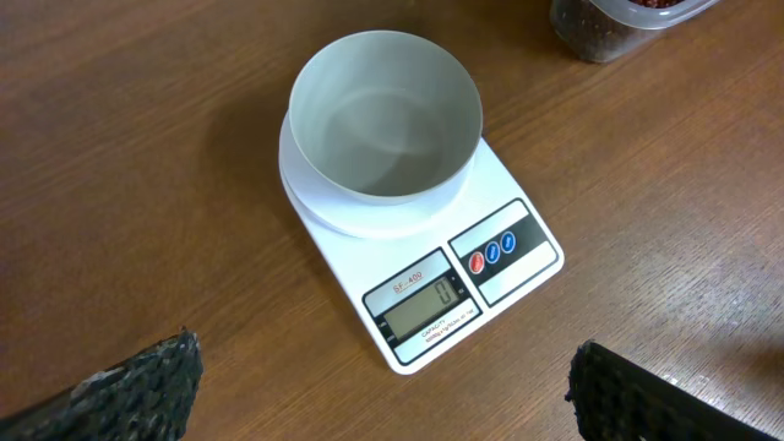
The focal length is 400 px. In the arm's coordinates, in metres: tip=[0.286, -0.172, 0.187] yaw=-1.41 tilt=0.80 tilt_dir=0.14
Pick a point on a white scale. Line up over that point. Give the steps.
White scale: pixel (439, 257)
Going straight down, the gripper lands at: (381, 363)
Offset right in the image: about 0.040 m
Offset up in the image: about 0.072 m
Image right, in the arm's axes = (cos(yaw), sin(yaw)) = (cos(-1.41), sin(-1.41)) = (0.160, -0.987)
Image up, in the arm's axes = (-sin(yaw), cos(yaw)) = (0.987, 0.160)
Move = offset right * image right + offset up * image up = 0.040 * (0.160, -0.987) + 0.072 * (0.987, 0.160) = (0.077, -0.028) m
Goal = tip + move = (0.286, -0.172) + (0.077, -0.028) = (0.363, -0.200) m
Length of the move = sqrt(0.077^2 + (-0.028)^2) = 0.082 m
Lined up already (within 0.02 m)? 0.082 >= 0.02, so no
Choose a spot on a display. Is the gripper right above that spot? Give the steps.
Display: pixel (431, 300)
Going straight down, the gripper lands at: (381, 363)
Offset right in the image: about 0.034 m
Offset up in the image: about 0.042 m
Image right, in the arm's axes = (cos(yaw), sin(yaw)) = (cos(-1.41), sin(-1.41)) = (0.160, -0.987)
Image up, in the arm's axes = (-sin(yaw), cos(yaw)) = (0.987, 0.160)
Move = offset right * image right + offset up * image up = 0.034 * (0.160, -0.987) + 0.042 * (0.987, 0.160) = (0.047, -0.027) m
Goal = tip + move = (0.286, -0.172) + (0.047, -0.027) = (0.333, -0.199) m
Length of the move = sqrt(0.047^2 + (-0.027)^2) = 0.054 m
Lined up (within 0.02 m)? 0.054 >= 0.02, so no
